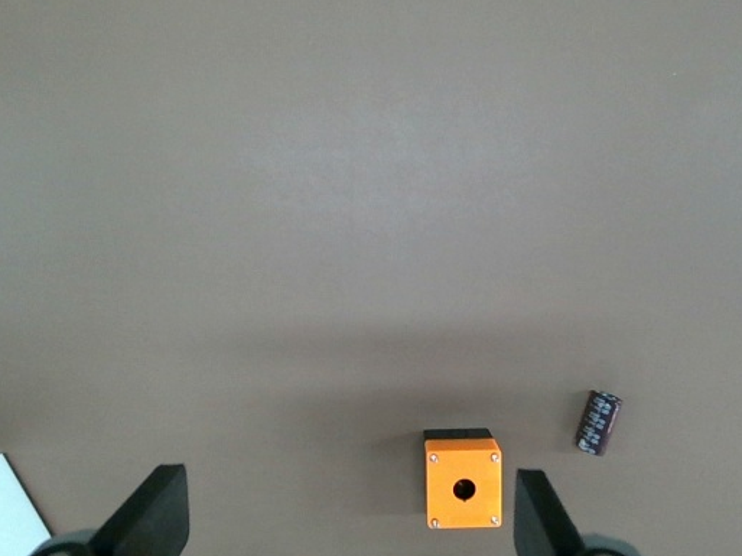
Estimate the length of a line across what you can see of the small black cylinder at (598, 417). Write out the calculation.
Physical size: about 6.6 cm
Opposite edges: (587, 453), (607, 393)
Size in pixels = sqrt((607 - 587)^2 + (453 - 393)^2) = 63 px
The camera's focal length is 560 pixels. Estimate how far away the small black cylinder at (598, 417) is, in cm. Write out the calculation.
Distance = focal length * physical size / size in pixels = 560 * 6.6 / 63 = 58.7 cm
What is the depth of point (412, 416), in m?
0.595
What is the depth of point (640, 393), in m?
0.593
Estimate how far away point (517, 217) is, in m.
0.577
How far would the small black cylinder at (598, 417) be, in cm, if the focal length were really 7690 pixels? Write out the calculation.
Distance = focal length * physical size / size in pixels = 7690 * 6.6 / 63 = 805.6 cm
